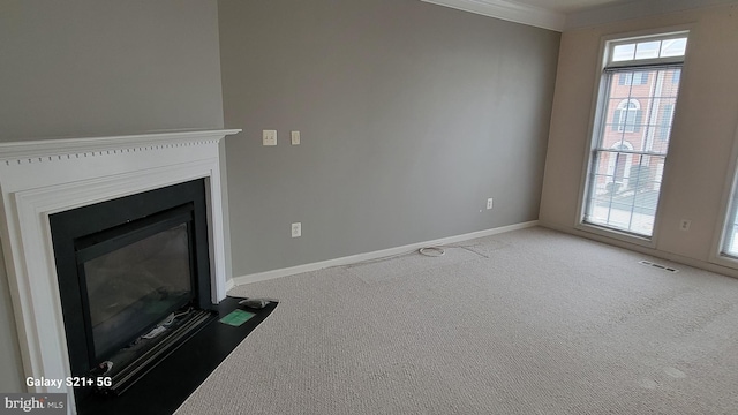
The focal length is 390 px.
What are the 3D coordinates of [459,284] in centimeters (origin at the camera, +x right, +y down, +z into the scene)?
(75, 63, 319)

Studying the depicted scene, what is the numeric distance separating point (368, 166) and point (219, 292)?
1.62m

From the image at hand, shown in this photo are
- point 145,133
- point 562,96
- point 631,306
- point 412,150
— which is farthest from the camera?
point 562,96

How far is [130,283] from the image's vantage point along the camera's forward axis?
2.07 metres

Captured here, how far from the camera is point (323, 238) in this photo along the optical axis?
340 cm

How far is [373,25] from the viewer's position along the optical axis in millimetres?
3211

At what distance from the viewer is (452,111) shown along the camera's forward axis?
153 inches

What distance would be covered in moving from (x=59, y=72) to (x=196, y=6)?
1.01 metres

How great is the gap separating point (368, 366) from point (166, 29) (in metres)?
2.12

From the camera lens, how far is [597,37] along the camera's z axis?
417 centimetres

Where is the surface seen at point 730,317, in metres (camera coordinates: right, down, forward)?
(2.56, 0.78, 2.73)

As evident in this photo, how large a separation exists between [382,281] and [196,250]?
145 cm

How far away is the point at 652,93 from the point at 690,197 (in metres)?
1.09

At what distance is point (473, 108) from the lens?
4.04 metres

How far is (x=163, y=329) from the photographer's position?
91.2 inches

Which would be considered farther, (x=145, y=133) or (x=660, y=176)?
(x=660, y=176)

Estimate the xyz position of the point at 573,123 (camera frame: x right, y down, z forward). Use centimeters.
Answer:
(239, -98, 451)

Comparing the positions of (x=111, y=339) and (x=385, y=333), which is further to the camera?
(x=385, y=333)

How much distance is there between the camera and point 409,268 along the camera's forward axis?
3504 millimetres

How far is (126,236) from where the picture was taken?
192cm

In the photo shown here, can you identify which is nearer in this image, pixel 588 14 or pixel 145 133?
pixel 145 133

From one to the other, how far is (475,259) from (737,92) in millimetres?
2642

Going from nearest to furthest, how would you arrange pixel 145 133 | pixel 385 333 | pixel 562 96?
1. pixel 145 133
2. pixel 385 333
3. pixel 562 96
